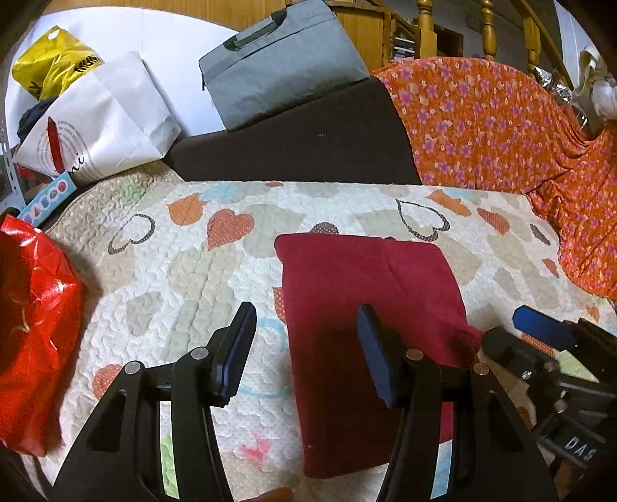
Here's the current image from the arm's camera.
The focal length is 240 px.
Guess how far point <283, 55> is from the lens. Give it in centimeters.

Roughly 38.6 cm from the viewpoint.

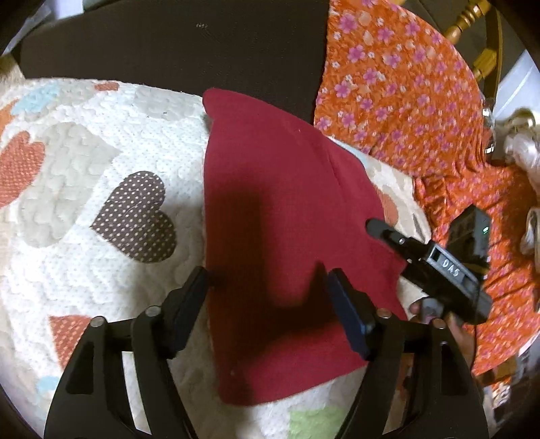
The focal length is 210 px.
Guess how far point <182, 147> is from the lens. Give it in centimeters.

Roughly 19.1 cm from the viewpoint.

